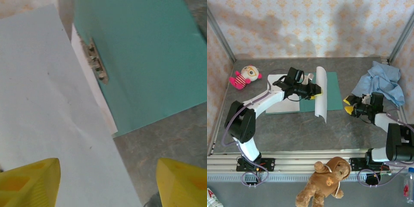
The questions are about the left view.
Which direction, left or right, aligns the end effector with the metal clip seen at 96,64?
Left
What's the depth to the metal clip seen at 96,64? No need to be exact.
Approximately 0.35 m
